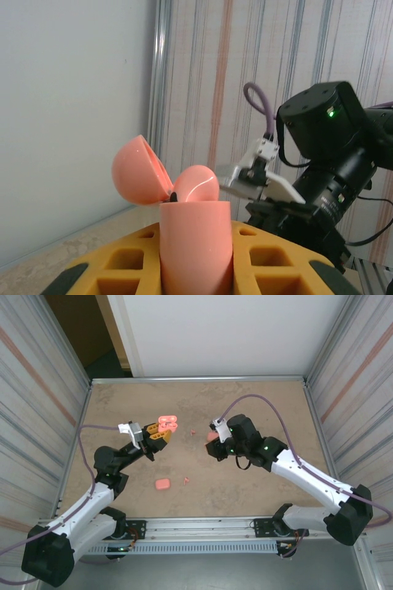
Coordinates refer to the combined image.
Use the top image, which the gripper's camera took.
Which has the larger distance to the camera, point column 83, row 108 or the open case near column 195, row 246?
Point column 83, row 108.
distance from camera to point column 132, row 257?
0.08 m.
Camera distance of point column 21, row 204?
0.62 m.
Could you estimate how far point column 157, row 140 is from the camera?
0.96 m.
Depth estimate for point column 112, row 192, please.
0.90 m.
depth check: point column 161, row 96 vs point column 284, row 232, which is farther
Point column 161, row 96.
